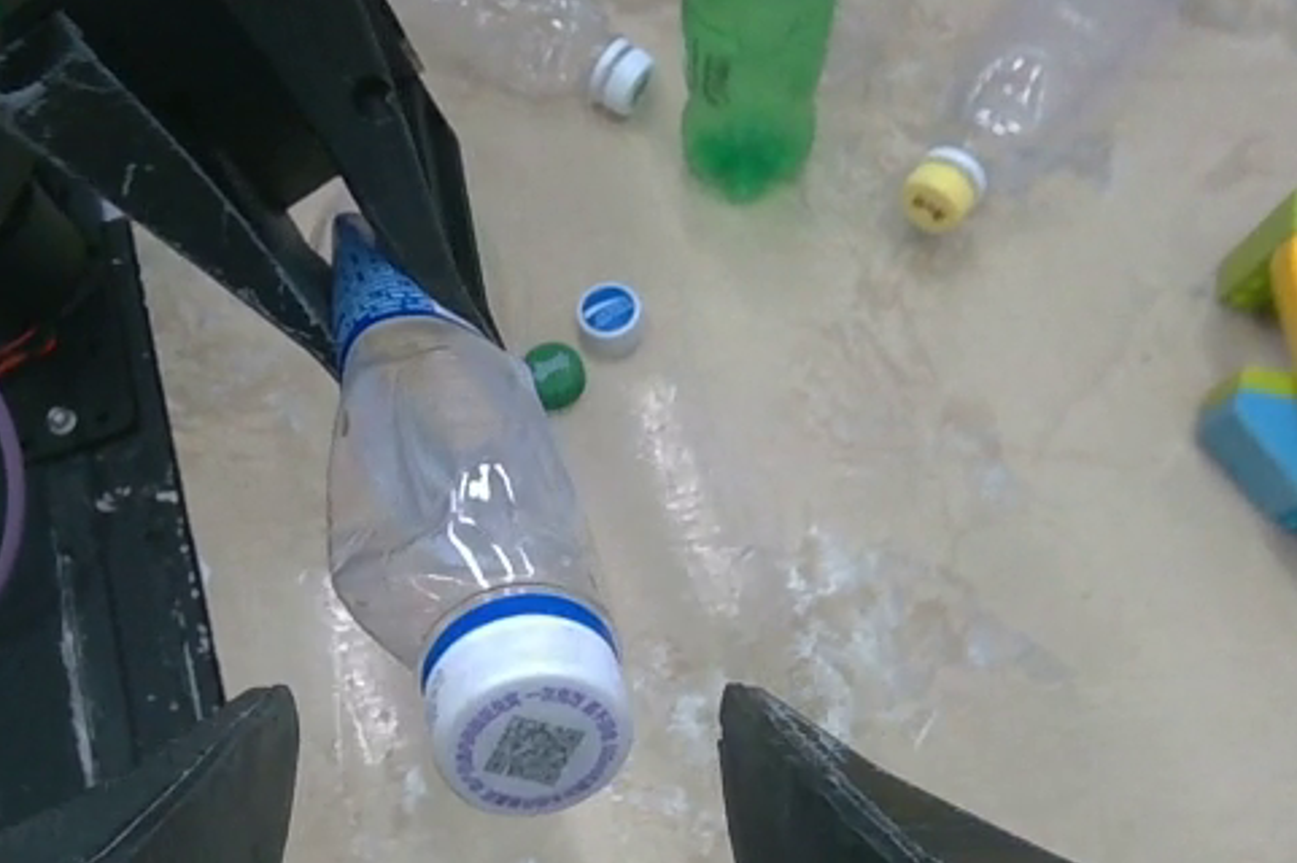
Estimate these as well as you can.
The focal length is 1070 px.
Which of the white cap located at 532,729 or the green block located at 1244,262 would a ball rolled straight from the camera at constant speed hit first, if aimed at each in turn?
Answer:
the white cap
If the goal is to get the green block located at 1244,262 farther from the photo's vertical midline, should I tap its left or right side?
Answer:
left
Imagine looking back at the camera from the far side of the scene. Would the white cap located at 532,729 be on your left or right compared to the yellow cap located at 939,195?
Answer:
right
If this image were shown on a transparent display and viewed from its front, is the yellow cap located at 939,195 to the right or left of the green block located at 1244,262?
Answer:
left
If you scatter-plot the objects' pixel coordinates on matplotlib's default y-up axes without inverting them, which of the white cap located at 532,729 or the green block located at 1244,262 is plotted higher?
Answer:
the white cap
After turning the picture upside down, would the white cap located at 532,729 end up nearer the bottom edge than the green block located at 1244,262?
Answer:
no
